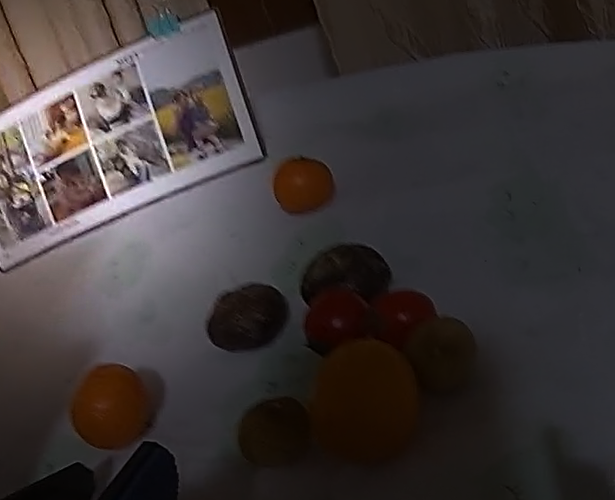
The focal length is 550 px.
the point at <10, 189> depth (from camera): 472mm
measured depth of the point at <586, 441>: 154mm
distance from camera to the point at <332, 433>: 174mm
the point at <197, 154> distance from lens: 469mm
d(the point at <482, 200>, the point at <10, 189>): 428mm
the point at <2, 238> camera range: 482mm
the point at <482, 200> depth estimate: 300mm
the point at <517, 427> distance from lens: 170mm
